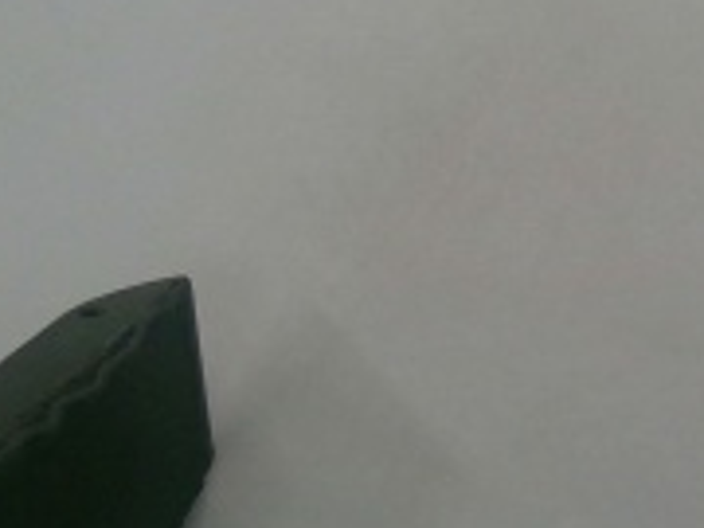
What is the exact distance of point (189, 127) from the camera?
0.128 m

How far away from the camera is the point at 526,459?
0.099 metres

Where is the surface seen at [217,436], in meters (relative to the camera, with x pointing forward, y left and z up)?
(0.108, 0.016, -0.021)

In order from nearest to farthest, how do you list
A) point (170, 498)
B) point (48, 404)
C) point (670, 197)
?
point (48, 404)
point (170, 498)
point (670, 197)

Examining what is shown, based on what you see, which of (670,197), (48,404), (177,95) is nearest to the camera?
(48,404)

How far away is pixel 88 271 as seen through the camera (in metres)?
0.121

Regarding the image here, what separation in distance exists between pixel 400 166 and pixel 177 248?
0.032m

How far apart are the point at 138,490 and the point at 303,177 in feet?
0.178

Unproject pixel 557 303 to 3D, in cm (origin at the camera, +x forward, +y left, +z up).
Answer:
(10.6, -2.6, -0.5)

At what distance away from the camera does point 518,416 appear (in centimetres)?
10.1

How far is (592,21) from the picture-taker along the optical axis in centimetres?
12.5

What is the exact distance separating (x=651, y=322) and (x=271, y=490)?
0.165 ft

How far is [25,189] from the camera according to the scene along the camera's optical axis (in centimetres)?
12.8

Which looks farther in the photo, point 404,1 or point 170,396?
point 404,1

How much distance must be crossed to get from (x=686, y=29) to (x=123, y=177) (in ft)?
0.277

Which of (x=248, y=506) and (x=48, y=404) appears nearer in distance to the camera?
(x=48, y=404)

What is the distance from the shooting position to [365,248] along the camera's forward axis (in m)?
0.114

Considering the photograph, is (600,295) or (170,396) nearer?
(170,396)

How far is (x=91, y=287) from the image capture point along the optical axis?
0.120 metres

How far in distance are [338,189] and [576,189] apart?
33mm

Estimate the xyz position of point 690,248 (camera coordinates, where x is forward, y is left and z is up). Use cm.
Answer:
(10.6, -4.4, 0.2)

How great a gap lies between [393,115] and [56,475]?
72 mm

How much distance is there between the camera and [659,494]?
94mm
